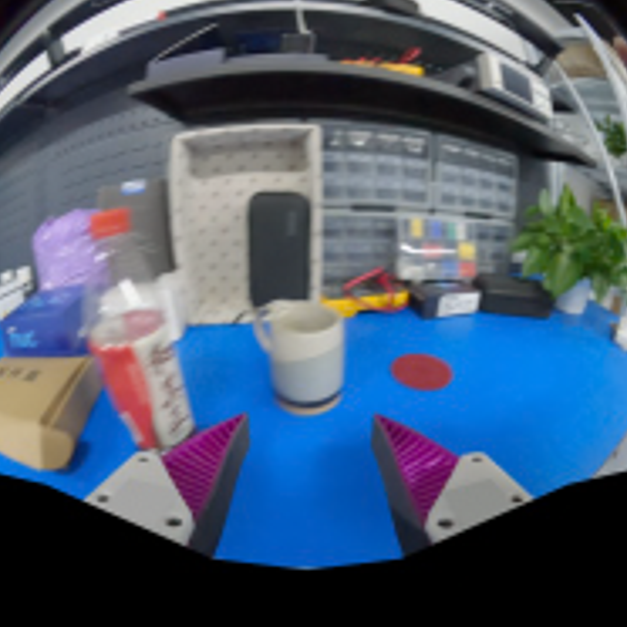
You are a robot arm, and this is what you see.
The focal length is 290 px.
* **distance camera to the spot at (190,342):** 46.5 cm
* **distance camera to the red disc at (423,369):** 39.4 cm
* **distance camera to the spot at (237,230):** 53.6 cm
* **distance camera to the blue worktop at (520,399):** 30.6 cm
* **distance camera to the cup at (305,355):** 28.6 cm
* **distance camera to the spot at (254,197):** 44.9 cm
